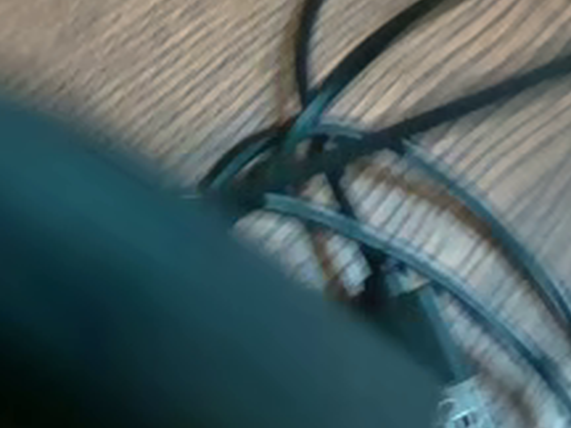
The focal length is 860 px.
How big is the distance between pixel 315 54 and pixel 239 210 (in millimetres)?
43

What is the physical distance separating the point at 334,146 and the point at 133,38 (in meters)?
0.041

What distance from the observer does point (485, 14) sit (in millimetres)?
200

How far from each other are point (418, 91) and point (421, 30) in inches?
0.66

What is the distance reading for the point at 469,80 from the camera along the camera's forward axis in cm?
18.7

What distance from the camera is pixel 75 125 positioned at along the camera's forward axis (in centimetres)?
14.2

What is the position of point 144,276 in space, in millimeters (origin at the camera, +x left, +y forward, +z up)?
(16, 96, -7)

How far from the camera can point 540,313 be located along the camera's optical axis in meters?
0.165

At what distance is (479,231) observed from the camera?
0.551 feet

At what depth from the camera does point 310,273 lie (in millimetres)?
147

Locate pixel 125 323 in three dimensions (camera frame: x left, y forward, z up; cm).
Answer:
(1.7, 9.3, -1.2)

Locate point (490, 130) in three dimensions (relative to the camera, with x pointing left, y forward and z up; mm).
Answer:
(-44, 183, 17)

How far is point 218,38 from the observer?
163 mm

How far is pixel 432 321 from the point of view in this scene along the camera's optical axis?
0.462ft

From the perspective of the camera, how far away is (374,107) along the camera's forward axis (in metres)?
0.172
